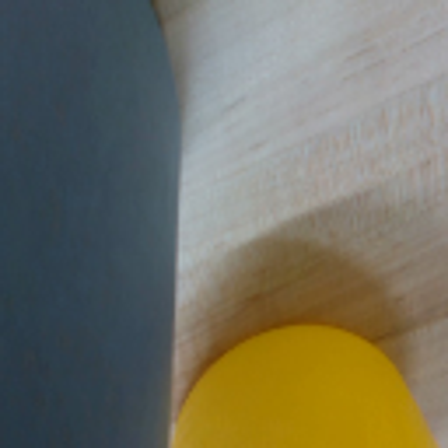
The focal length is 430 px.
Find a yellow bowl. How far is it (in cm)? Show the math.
Position in the image: (302, 390)
Edge pixels: (194, 386), (404, 386)
Apparent size = 404 − 194 = 210 px
Actual size ≈ 6.4 cm
Distance from the camera = focal length × actual size / apparent size = 430 × 6.4 / 210 = 13.1 cm
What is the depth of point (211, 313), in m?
0.136
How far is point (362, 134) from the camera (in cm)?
11.1
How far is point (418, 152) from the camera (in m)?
0.115
